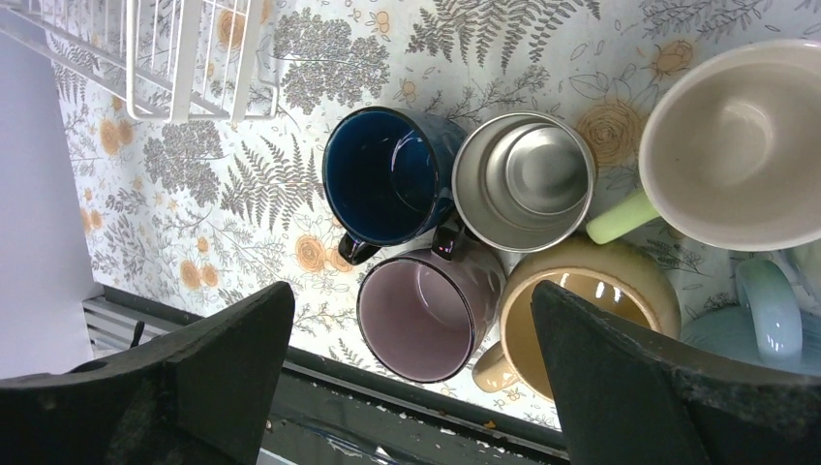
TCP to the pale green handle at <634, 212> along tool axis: 5.7 centimeters
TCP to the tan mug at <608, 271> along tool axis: 4.2 centimeters
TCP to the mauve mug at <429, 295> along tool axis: 10.5 centimeters
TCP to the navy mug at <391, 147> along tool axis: 19.0 centimeters
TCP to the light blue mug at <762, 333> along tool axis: 1.0 centimeters
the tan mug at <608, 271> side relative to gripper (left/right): right
